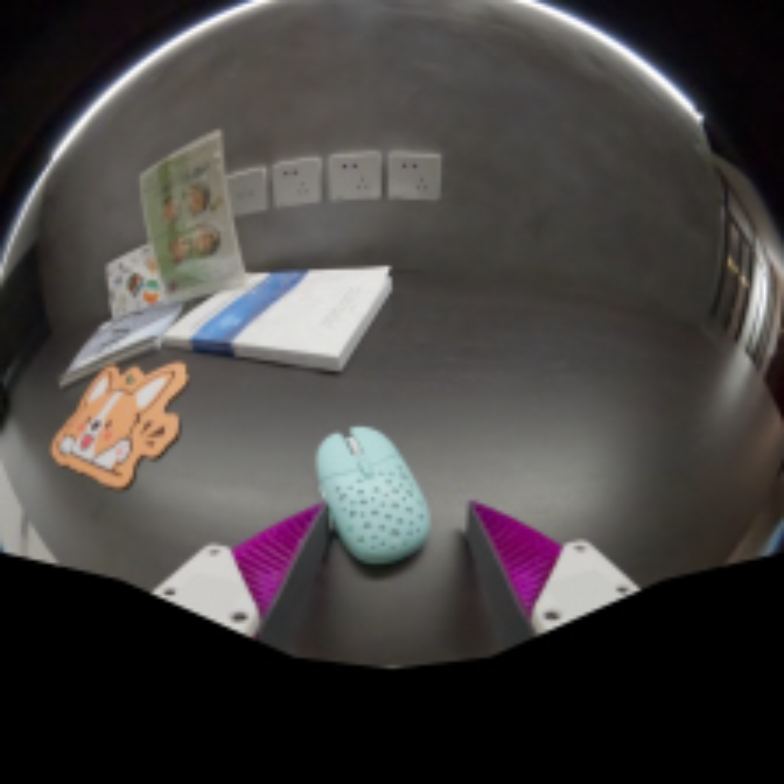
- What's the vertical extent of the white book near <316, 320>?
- 3.4 cm.
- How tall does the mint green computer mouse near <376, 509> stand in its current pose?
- 4.5 cm.
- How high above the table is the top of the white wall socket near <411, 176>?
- 22.8 cm.
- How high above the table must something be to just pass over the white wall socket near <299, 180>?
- 23.3 cm.
